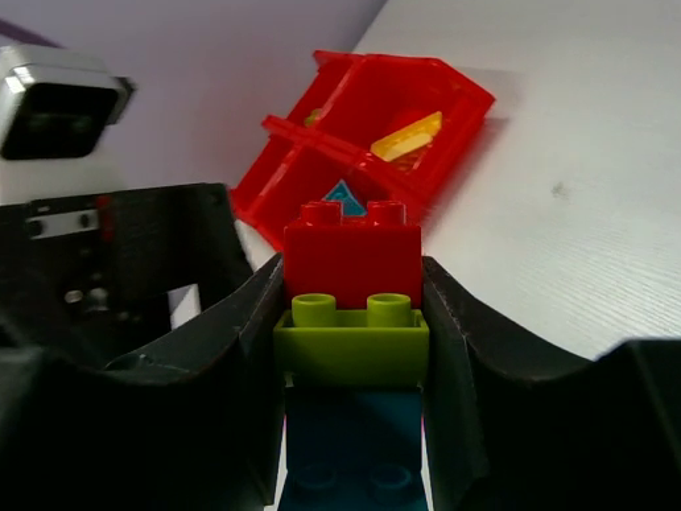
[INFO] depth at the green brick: 0.103 metres
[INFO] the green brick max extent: 0.031 metres
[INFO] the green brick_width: 0.016 metres
